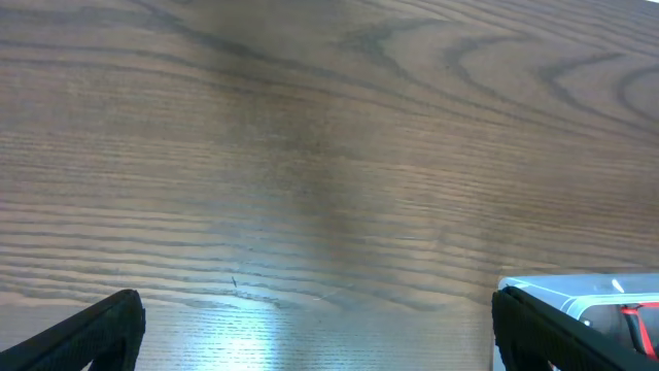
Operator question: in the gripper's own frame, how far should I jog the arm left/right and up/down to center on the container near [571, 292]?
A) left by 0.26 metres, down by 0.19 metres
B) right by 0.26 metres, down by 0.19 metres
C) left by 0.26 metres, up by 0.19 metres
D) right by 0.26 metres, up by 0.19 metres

B

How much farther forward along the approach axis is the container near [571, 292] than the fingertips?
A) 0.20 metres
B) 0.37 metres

A

